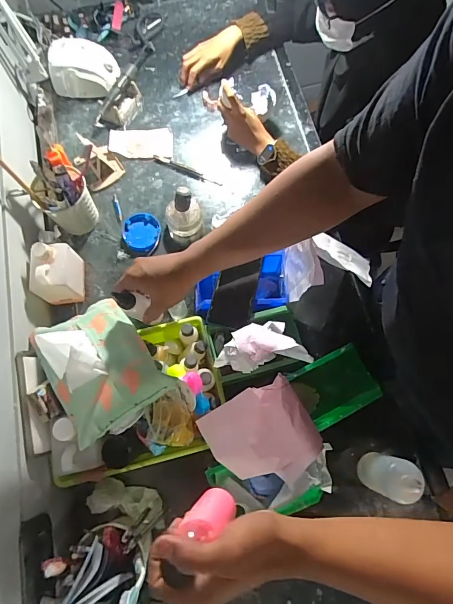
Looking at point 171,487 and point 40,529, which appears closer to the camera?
point 40,529

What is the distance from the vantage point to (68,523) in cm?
60.9

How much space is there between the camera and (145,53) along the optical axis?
91.2cm

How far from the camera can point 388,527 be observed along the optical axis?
0.356 meters

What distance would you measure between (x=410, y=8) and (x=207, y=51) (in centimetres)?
42.5

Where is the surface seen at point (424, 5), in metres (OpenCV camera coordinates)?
(0.340, -0.510, 0.643)

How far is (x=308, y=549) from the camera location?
329 millimetres

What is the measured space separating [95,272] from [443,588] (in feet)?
2.310

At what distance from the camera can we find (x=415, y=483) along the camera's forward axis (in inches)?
20.15

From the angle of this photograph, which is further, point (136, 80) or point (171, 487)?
point (136, 80)

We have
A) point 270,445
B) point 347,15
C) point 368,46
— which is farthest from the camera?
point 368,46

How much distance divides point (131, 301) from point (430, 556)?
18.03 inches

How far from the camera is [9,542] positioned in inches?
19.65

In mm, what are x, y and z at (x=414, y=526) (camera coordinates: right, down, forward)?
(179, 214, 356)

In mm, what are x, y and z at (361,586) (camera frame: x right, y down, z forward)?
(115, 243, 318)

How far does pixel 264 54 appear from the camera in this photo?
91.1 cm

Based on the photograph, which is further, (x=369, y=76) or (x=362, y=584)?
(x=369, y=76)

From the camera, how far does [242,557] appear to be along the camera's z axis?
0.302m

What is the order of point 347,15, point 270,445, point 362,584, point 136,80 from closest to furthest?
1. point 362,584
2. point 270,445
3. point 347,15
4. point 136,80

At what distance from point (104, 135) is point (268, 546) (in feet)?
2.824

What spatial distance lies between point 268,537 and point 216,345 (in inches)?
14.72

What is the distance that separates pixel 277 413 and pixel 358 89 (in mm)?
683

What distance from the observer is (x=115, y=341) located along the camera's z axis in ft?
1.933
